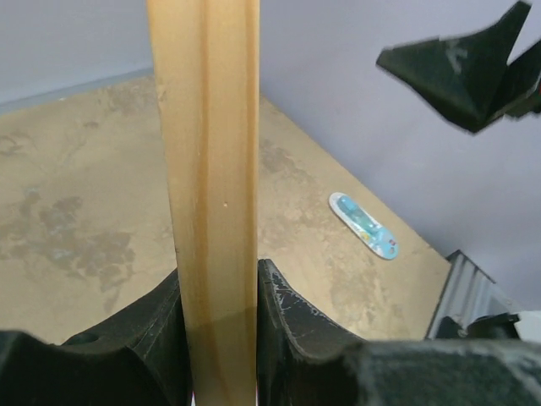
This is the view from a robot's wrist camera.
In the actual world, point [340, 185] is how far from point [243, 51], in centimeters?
about 71.6 centimeters
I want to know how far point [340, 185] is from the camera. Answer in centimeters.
about 77.2 centimeters
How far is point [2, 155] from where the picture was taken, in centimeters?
about 47.0 centimeters
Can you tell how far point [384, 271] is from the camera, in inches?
about 26.6 inches
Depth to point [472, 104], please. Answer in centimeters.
about 24.2 centimeters
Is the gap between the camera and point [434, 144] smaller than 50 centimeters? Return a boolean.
false
